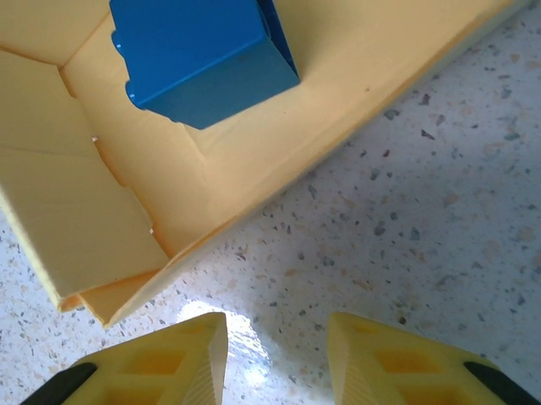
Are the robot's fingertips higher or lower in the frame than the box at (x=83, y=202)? The robot's fingertips are lower in the frame.
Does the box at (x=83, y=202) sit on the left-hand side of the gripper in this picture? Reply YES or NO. YES
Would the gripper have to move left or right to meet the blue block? Aligning the TCP with the blue block requires a shift to the left.
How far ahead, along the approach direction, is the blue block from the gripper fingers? The blue block lies ahead of the gripper tips, along the gripper axis, by 0.7 in.
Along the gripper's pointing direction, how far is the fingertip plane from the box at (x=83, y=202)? The forward offset of the box at (x=83, y=202) from the gripper's fingertips along the gripper's pointing direction is 1.0 in.
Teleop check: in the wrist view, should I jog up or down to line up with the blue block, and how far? In the gripper frame, the vertical correction needed to align with the blue block is 2.7 in up.
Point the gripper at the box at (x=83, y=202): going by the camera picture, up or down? As shown by the wrist cam, the gripper reaches the box at (x=83, y=202) in aim by moving up.
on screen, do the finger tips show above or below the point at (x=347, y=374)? The finger tips appear above the point at (x=347, y=374) in the photo.
